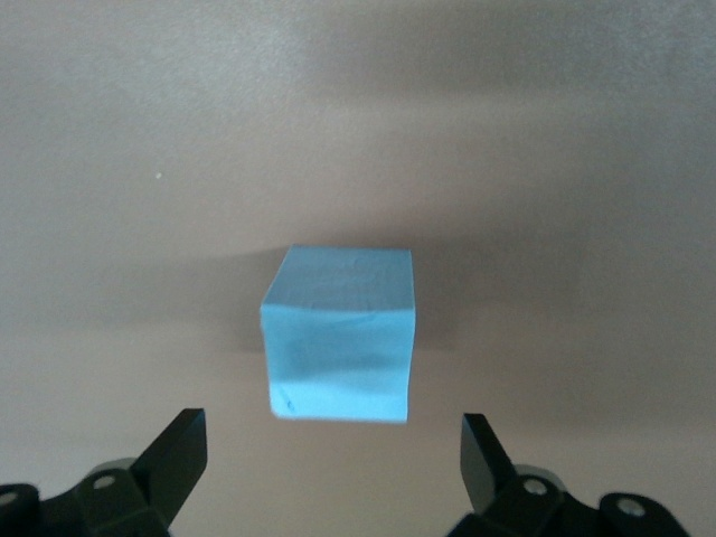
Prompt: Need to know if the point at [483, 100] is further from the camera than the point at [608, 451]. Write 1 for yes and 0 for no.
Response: 0

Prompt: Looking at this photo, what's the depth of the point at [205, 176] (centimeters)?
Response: Close to 20.1 cm.

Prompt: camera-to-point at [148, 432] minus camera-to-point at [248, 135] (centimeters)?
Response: Looks like 8.2 cm.

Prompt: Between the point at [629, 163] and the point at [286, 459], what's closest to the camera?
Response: The point at [629, 163], I think.

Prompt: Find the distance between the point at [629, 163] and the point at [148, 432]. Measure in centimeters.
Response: Straight line: 30.7 cm.

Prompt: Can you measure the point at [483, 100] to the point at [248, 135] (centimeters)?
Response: About 10.3 cm, straight-line.

